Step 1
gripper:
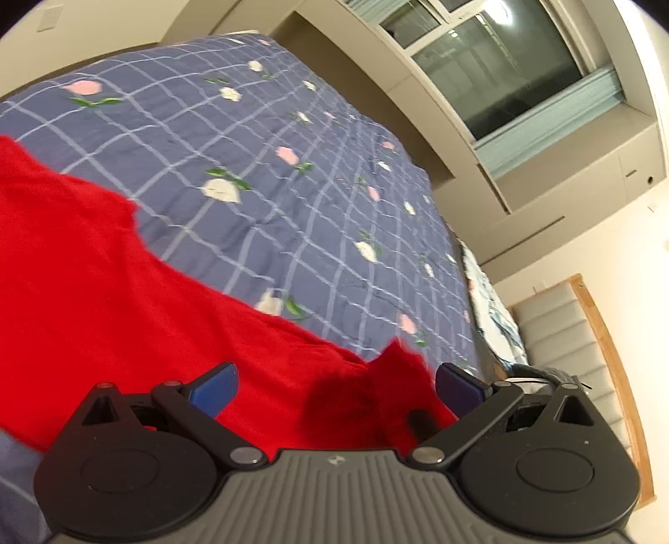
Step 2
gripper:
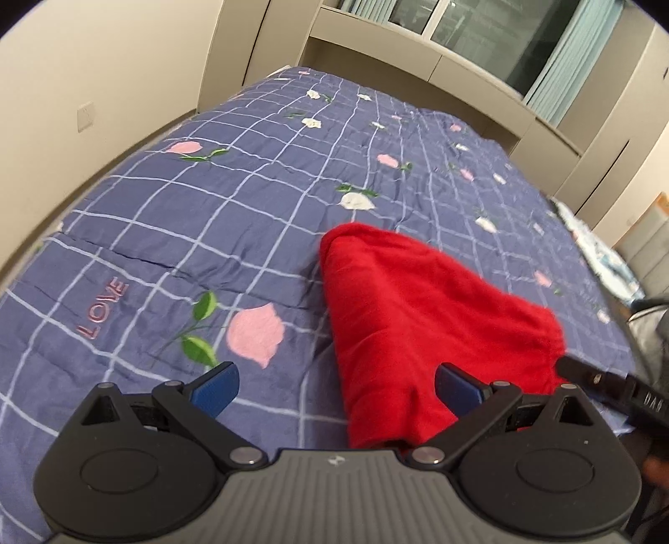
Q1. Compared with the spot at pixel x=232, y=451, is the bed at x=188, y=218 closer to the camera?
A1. nope

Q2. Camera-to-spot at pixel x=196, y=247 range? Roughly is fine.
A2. 0.24 m

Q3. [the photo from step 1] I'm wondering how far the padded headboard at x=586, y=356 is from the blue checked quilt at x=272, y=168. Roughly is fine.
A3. 1.71 m

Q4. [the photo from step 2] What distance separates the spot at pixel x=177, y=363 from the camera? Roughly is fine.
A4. 0.18 m

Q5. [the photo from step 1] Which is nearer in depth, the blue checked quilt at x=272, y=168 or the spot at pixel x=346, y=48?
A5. the blue checked quilt at x=272, y=168

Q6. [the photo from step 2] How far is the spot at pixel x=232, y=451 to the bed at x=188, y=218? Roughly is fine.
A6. 0.25 m

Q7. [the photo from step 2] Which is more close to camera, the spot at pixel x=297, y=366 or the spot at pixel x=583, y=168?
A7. the spot at pixel x=297, y=366

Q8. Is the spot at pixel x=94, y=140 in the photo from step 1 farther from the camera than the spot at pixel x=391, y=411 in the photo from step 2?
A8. yep

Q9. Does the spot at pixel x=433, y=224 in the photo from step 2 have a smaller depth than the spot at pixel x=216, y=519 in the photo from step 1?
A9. nope

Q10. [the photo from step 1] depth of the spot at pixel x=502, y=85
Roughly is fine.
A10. 1.83 m

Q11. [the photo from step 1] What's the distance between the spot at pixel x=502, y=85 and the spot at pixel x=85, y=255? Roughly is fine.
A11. 2.77 m

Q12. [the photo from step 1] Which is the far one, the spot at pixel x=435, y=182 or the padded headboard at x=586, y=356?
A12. the spot at pixel x=435, y=182

